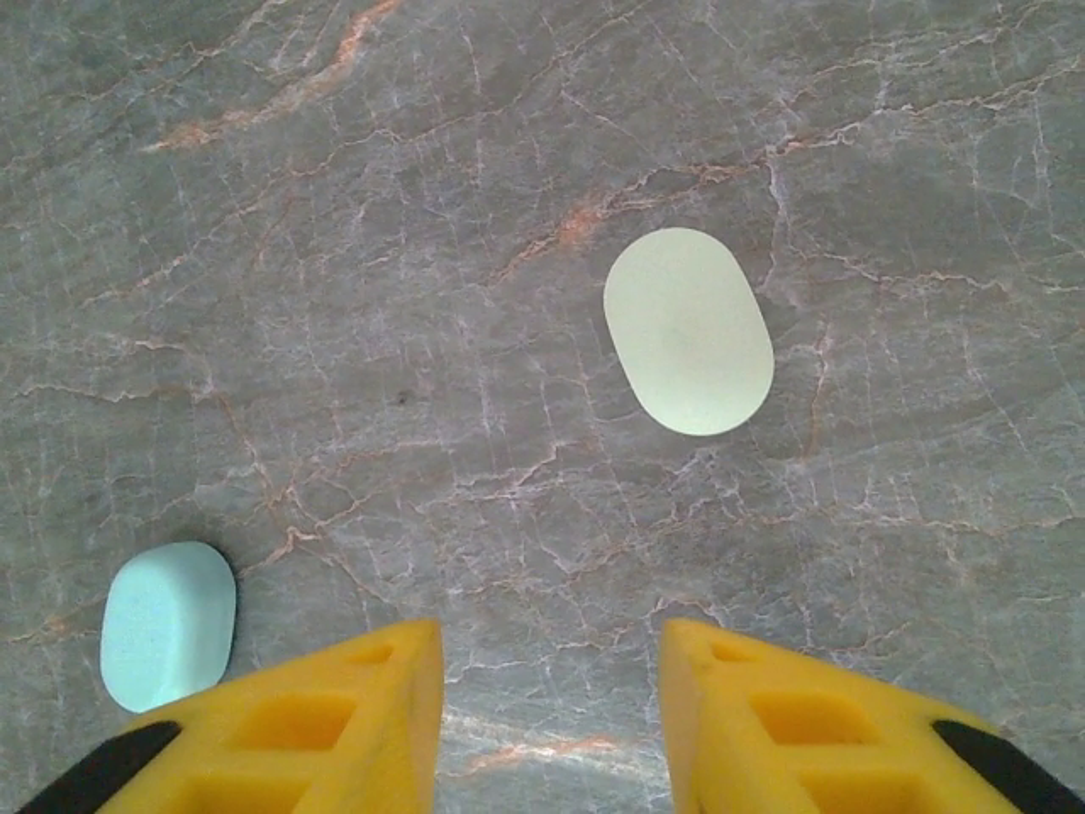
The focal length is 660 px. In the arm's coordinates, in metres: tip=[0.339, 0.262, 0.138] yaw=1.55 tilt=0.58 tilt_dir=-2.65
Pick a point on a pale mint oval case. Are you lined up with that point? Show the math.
Pale mint oval case: at (172, 602)
Going straight down, the gripper lands at: (666, 529)
Gap right in the picture ≈ -0.165 m
Gap up in the picture ≈ -0.028 m
Picture right, in the arm's axes = (cos(yaw), sin(yaw)) = (cos(1.55), sin(1.55)) = (0.021, 1.000)
Picture up, in the arm's axes = (-sin(yaw), cos(yaw)) = (-1.000, 0.021)
Move = gap right · picture right + gap up · picture up = -0.165 · (0.021, 1.000) + (-0.028) · (-1.000, 0.021) = (0.025, -0.166) m
Goal = tip + move = (0.339, 0.262) + (0.025, -0.166) = (0.364, 0.096) m
Distance to move = √(0.025² + (-0.166)²) = 0.168 m
Lined up (within 0.02 m)? 0.168 ≥ 0.02, so no
